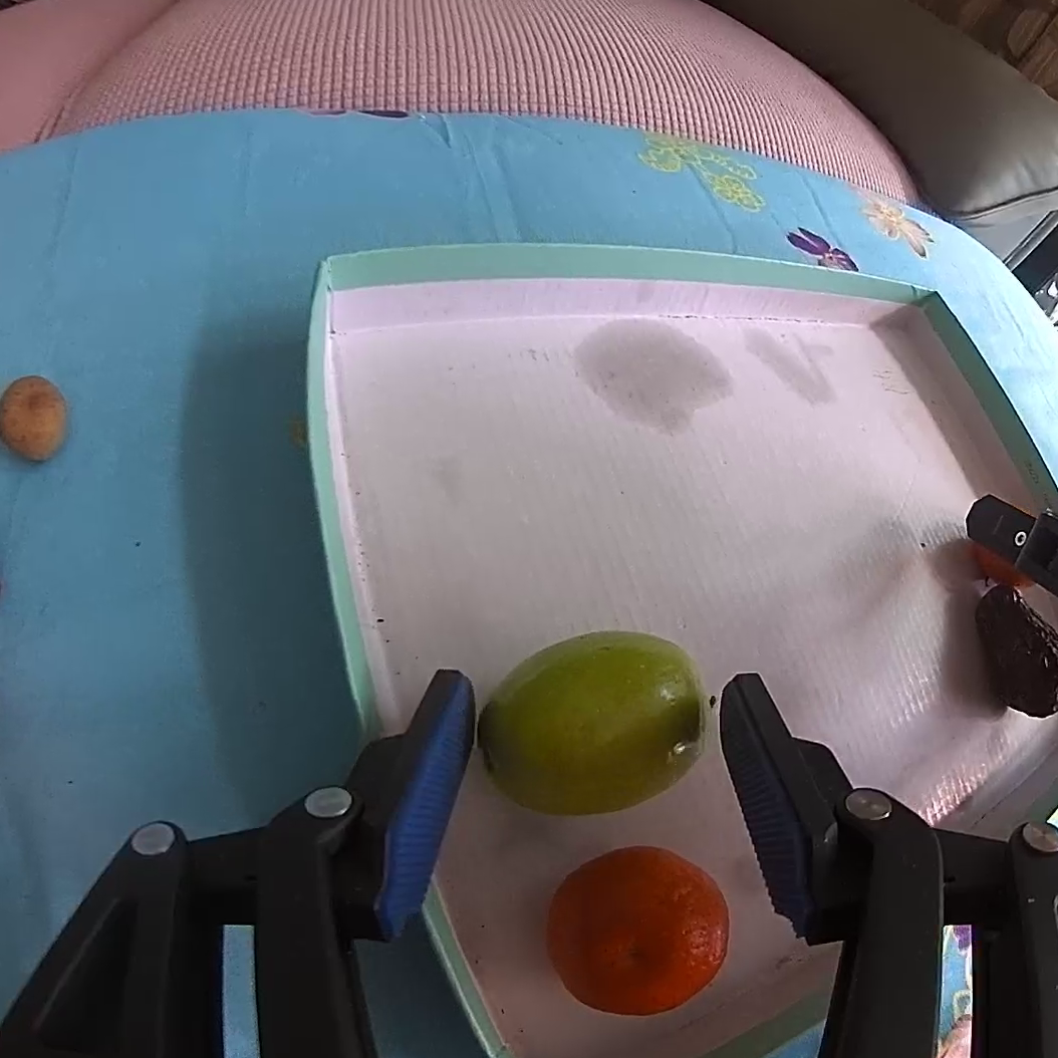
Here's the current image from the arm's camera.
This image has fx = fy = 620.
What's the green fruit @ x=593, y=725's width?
4.6 centimeters
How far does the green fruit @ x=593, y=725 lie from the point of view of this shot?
10.9 centimeters
